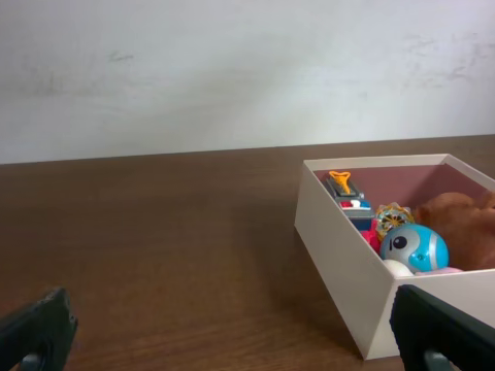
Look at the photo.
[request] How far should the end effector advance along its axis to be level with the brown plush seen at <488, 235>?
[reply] 17.8 centimetres
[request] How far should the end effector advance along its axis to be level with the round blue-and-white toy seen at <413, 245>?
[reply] 17.3 centimetres
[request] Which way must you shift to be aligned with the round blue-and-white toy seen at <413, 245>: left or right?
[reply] right
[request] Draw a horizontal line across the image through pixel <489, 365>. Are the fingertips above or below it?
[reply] above
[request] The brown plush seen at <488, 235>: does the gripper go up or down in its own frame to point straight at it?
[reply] down
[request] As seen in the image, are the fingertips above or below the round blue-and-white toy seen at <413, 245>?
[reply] below
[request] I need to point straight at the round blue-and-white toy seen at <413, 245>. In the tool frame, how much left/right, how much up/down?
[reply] 15.7 centimetres right, 10.6 centimetres down
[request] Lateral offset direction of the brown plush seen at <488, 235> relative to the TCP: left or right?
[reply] right
